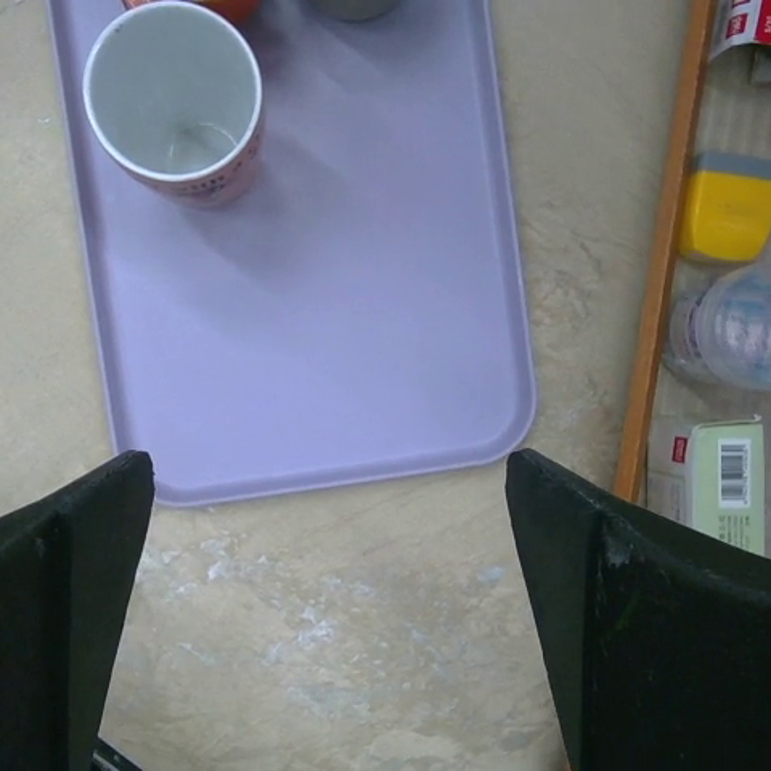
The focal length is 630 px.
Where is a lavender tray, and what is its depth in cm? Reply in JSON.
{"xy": [339, 307], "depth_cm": 33.5}
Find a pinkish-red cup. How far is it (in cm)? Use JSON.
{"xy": [174, 97], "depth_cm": 29.9}
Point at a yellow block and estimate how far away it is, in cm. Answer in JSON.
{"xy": [728, 211], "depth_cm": 31.8}
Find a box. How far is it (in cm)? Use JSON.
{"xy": [717, 466], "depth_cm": 29.1}
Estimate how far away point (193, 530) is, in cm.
33.9
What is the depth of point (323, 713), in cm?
34.8
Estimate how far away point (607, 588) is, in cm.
9.5
